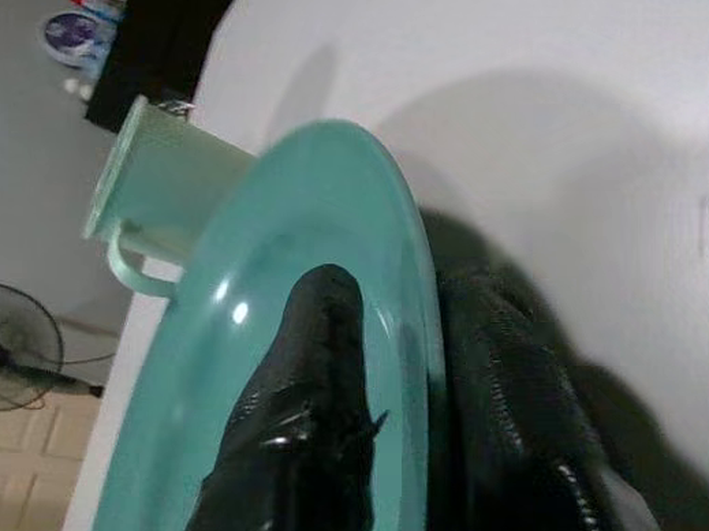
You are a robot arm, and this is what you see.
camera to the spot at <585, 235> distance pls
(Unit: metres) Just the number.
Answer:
0.111
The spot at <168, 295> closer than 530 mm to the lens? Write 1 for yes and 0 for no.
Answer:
1
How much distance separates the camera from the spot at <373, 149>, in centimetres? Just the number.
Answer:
13.2
